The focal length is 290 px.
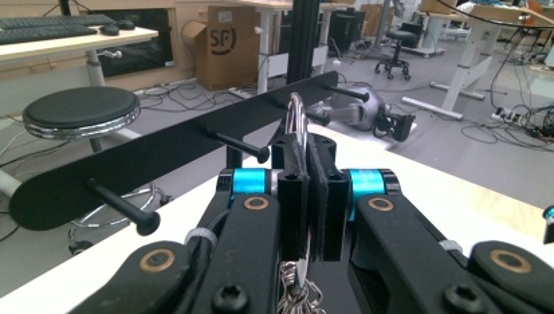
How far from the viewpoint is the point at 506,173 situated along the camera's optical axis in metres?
1.709

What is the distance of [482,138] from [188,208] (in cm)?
230.4

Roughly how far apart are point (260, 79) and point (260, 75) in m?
0.029

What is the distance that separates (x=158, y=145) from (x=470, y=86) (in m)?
3.437

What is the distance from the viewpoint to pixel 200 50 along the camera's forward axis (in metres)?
2.352

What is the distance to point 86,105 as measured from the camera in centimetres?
88.2

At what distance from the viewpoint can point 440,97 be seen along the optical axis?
2.705m

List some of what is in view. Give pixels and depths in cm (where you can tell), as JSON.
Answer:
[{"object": "metal key ring", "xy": [297, 116]}, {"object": "black bar rack", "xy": [157, 156], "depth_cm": 14.1}]

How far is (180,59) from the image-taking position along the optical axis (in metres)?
2.470

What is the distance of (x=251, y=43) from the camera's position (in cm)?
244.2

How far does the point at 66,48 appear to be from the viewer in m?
1.034

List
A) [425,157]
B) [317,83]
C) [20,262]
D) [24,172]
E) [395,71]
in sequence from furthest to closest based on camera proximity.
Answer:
1. [395,71]
2. [425,157]
3. [24,172]
4. [20,262]
5. [317,83]

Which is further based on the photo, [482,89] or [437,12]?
[482,89]

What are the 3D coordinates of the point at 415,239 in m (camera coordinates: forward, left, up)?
(0.061, -0.029, -0.017)

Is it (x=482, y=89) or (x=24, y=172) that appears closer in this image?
(x=24, y=172)

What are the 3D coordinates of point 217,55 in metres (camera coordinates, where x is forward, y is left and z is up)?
(2.318, 0.471, 0.808)

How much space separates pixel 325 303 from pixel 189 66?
258.6cm

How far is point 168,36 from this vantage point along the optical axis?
2353mm
